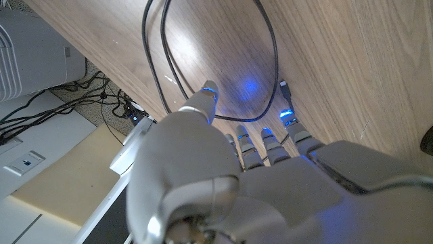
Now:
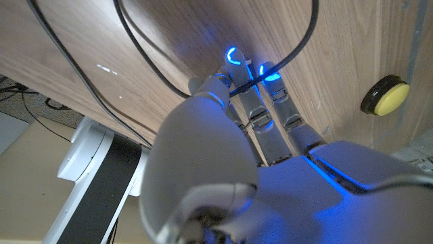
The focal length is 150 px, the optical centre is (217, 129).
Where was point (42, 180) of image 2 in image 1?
[94, 173]
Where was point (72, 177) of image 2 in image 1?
[119, 171]
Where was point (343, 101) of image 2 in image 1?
[394, 135]
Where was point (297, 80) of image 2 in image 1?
[334, 105]
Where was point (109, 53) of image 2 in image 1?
[174, 68]
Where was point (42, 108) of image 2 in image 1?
[107, 115]
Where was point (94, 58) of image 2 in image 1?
[164, 71]
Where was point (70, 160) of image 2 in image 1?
[121, 155]
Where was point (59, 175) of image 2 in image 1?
[110, 167]
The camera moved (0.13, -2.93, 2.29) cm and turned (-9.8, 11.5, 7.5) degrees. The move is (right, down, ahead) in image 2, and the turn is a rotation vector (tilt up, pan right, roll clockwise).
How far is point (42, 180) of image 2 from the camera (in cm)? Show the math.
In image 1: (94, 173)
Lens distortion: small
Without the rotation = (94, 173) rotated by (9.8, -11.5, -7.5) degrees = (48, 172)
Parallax in y = 172 - 180 = -8 px, too small to triangulate
Depth by eye ~ 78.3 cm
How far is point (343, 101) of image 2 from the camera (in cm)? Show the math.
In image 1: (394, 135)
Lens distortion: small
Without the rotation = (394, 135) rotated by (9.8, -11.5, -7.5) degrees = (335, 93)
Parallax in x = 335 - 343 = -8 px, too small to triangulate
Depth by eye ~ 32.7 cm
